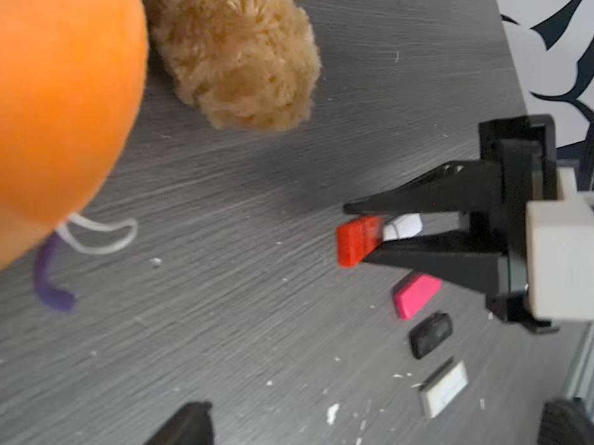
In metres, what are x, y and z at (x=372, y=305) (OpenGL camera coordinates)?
(0.054, -0.052, -0.296)

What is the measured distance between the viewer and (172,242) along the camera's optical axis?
0.211m

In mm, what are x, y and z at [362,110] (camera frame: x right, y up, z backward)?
(52, 82, -324)

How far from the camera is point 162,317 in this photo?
0.667 feet

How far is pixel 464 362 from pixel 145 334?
0.274 m

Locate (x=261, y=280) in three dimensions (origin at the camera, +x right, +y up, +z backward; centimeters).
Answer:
(-1.7, -2.8, -24.0)

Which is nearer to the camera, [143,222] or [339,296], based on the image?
[143,222]

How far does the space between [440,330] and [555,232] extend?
231 mm

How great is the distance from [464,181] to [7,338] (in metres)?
0.185

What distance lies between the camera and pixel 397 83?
0.364m

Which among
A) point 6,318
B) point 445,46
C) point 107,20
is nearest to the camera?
point 107,20

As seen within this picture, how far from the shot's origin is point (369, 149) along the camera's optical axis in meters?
0.322

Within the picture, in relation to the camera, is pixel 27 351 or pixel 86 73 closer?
pixel 86 73

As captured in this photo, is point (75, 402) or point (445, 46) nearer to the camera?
point (75, 402)

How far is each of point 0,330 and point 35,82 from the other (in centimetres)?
10.1

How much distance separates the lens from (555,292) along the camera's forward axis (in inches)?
4.80

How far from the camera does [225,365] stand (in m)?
0.219

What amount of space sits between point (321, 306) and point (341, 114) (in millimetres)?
128

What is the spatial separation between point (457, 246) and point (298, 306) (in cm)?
9.6

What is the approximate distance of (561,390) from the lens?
50.2cm

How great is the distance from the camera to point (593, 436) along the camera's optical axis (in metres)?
0.074

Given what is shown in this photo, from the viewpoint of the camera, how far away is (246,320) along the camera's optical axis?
0.230 meters

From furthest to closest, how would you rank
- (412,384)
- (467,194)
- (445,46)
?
(445,46) > (412,384) > (467,194)
